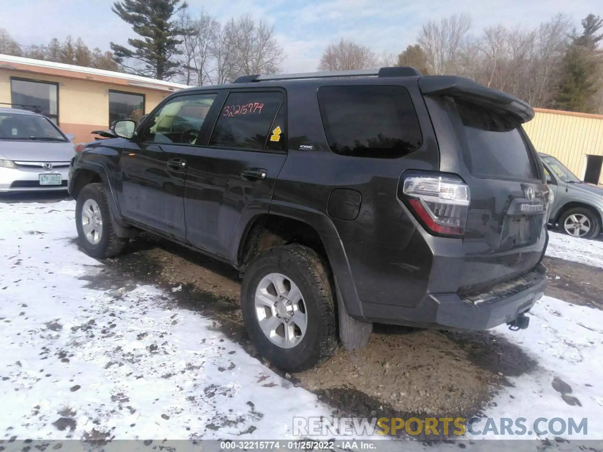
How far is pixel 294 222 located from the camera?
3012mm

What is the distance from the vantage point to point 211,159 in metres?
3.53

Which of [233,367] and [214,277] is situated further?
[214,277]

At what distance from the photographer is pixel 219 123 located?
3.65m

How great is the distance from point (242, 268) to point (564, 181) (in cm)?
822

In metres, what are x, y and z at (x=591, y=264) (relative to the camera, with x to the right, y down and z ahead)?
(4.43, 0.59, 6.63)

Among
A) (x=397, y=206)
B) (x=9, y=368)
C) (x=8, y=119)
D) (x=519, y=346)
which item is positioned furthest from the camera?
(x=8, y=119)

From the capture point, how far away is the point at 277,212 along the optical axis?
2947 mm

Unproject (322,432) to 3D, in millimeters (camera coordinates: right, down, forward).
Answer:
(121, 1174, 2477)

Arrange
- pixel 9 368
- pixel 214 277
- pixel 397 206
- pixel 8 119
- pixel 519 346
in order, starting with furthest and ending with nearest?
pixel 8 119 → pixel 214 277 → pixel 519 346 → pixel 9 368 → pixel 397 206

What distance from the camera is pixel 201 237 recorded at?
3676mm

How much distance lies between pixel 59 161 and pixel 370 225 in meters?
7.44

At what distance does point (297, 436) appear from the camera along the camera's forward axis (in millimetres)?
2428

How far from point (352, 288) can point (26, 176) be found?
721 cm

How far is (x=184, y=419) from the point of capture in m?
2.47

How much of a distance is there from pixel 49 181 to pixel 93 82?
8391 mm

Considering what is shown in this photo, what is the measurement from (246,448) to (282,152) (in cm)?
186

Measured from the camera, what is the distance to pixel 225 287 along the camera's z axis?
4.50m

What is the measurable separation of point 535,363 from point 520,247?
122 cm

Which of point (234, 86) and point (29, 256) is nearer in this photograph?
point (234, 86)

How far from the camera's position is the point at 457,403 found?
9.28 ft

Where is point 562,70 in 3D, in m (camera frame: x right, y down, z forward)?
(22.46, -13.37, 37.38)

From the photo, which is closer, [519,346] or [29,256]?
[519,346]
